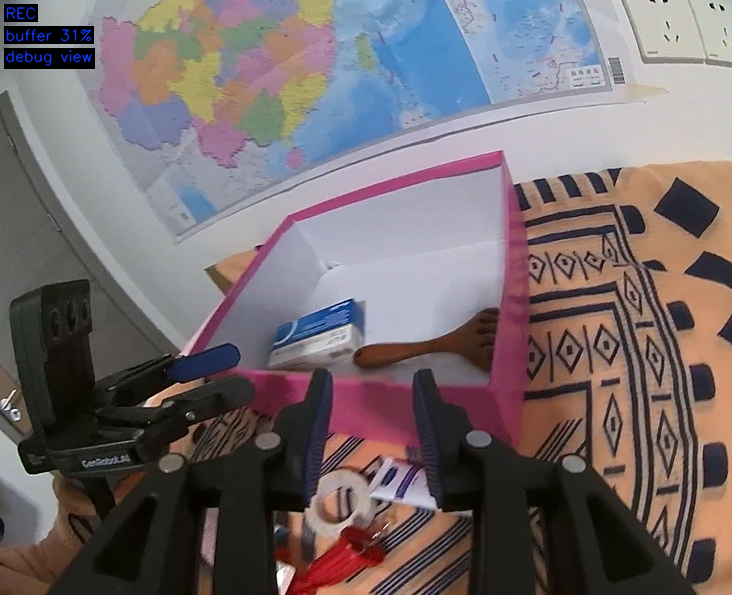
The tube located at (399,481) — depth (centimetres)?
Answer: 20.0 cm
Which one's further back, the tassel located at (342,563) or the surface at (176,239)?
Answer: the surface at (176,239)
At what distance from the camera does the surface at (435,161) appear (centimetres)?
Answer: 35.0 cm
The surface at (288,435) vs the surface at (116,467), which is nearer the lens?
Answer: the surface at (288,435)
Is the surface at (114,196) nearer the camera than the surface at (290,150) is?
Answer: no
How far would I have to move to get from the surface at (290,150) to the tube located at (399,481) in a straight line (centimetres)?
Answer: 42.1 cm
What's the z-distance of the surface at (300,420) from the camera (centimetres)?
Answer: 8.5 cm
